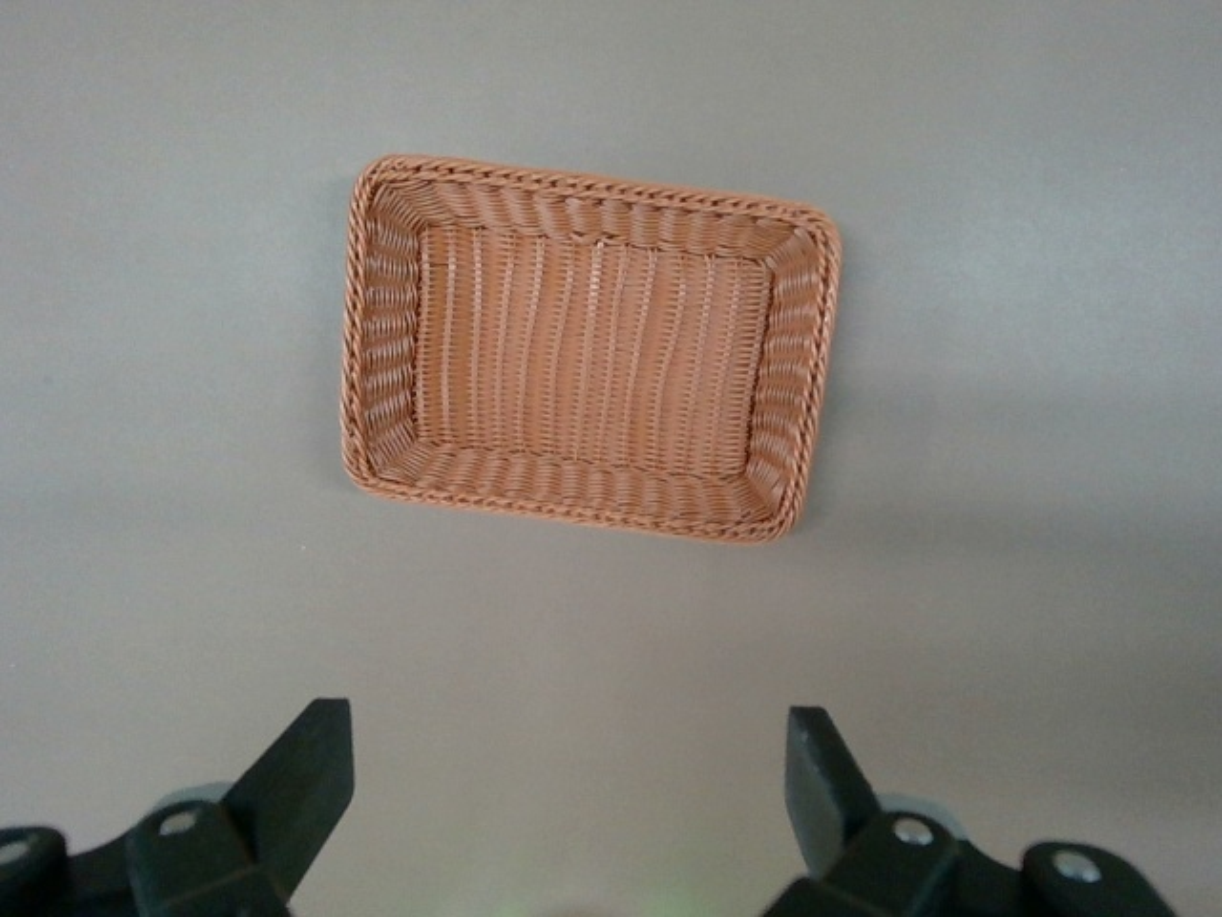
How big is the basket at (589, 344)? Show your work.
Real span ≈ 34.6 cm
Edges: (343, 319), (825, 379)
Apparent span = sqrt((825 - 343)^2 + (379 - 319)^2) = 486 px
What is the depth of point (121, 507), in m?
0.62
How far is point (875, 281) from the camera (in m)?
0.57
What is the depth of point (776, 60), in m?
0.55
